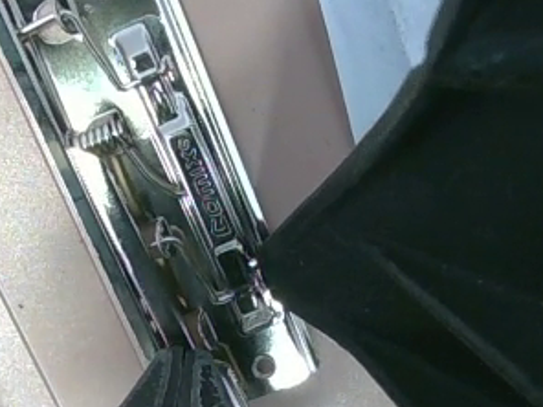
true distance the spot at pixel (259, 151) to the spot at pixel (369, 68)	2.7 cm
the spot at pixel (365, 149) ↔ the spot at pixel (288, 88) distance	4.7 cm
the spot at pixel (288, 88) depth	14.6 cm
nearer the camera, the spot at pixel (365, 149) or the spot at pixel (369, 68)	the spot at pixel (365, 149)
